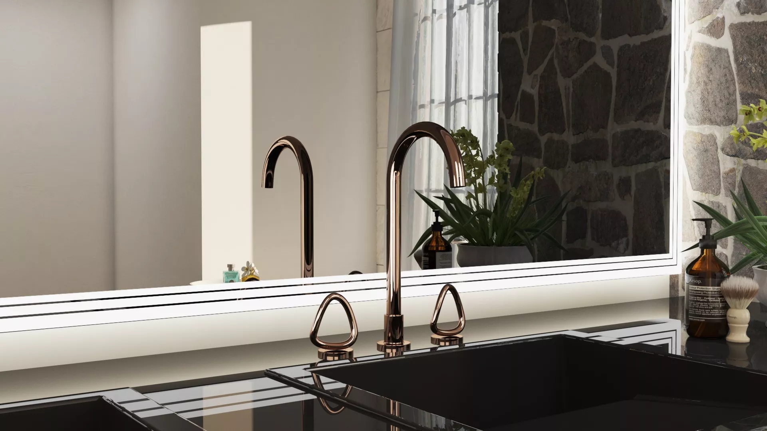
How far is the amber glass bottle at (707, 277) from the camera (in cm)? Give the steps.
Edges: (707, 217), (707, 338)
True span parallel to the image plane ~ 24.5 cm
Span in the image = 338 - 217 = 121 px
Focal length ~ 720 px
Depth = focal length * true span / span in the image = 720 * 24.5 / 121 = 145.8 cm
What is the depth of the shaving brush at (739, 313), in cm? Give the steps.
Edges: (742, 276), (730, 342)
True span parallel to the image plane ~ 13.3 cm
Span in the image = sqrt((742 - 730)**2 + (342 - 276)**2) = 67 px
Depth = focal length * true span / span in the image = 720 * 13.3 / 67 = 142.9 cm
